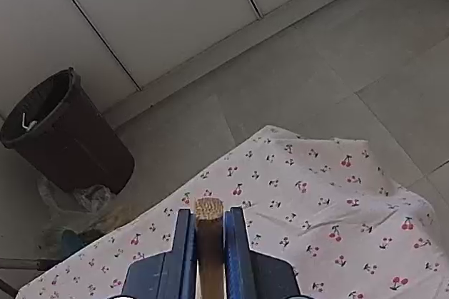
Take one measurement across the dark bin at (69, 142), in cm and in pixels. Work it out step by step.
Actual span ≈ 21.6 cm
Edge pixels: (35, 167), (106, 120)
Apparent span = √((106 - 35)² + (167 - 120)²) = 85 px
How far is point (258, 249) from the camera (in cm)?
46.1
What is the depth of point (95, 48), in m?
1.18
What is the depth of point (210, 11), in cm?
119.3
